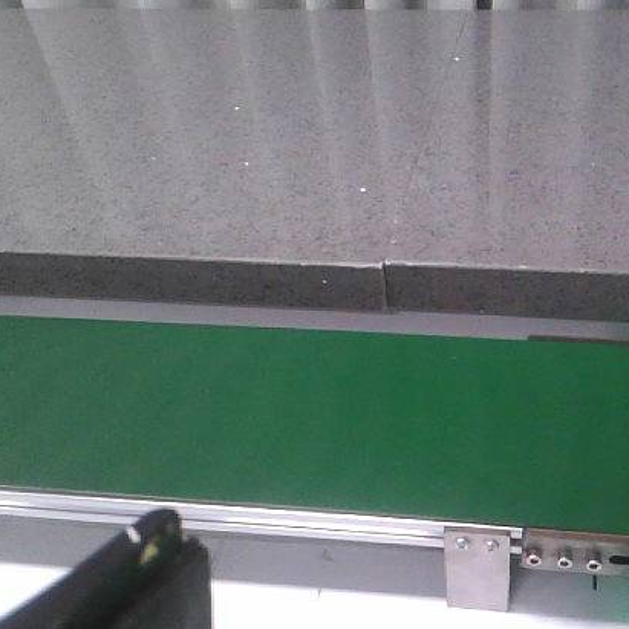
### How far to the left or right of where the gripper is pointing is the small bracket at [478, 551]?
Right: 0.022 metres

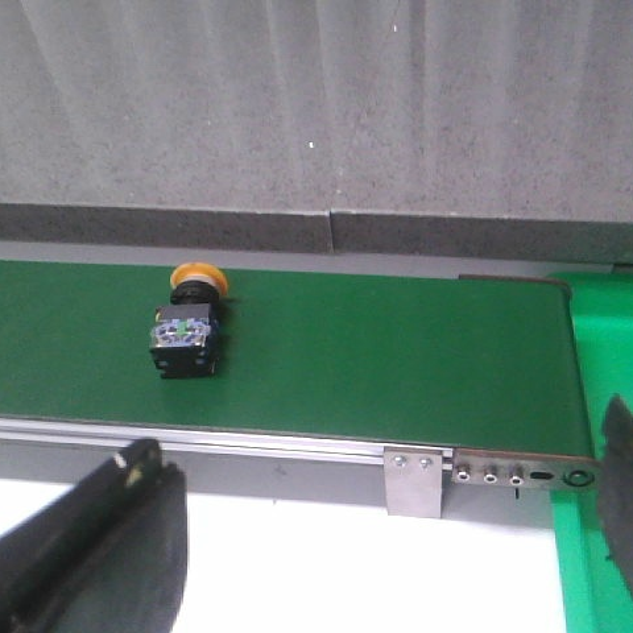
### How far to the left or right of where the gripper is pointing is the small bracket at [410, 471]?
Right: 0.017 metres

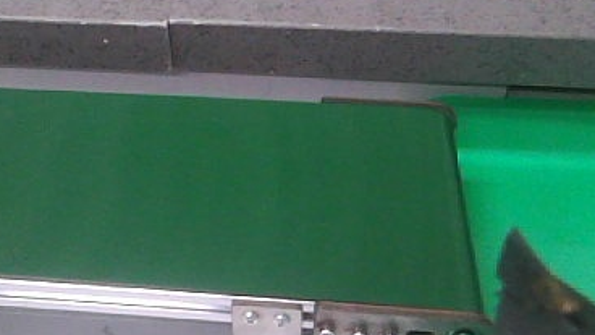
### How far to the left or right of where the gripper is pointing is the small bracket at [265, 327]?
Right: 0.019 metres

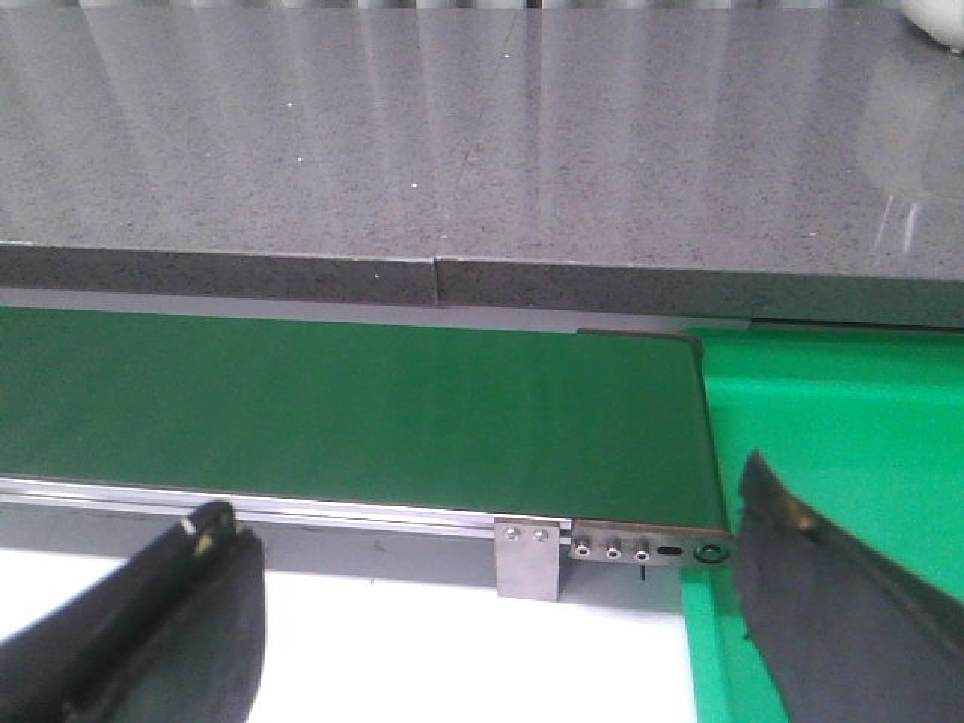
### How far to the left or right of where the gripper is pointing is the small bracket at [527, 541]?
Right: 0.021 metres

